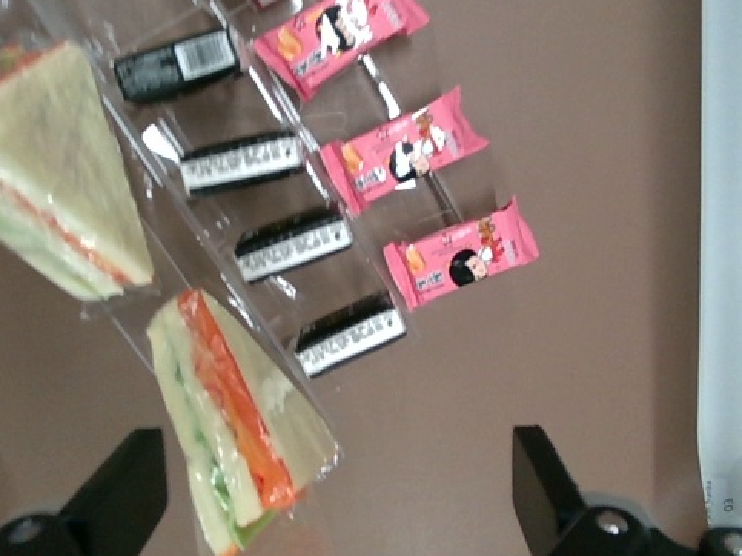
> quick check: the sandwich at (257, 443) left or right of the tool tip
Left, that's it.
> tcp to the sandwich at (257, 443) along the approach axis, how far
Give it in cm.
Around 13.8 centimetres to go.
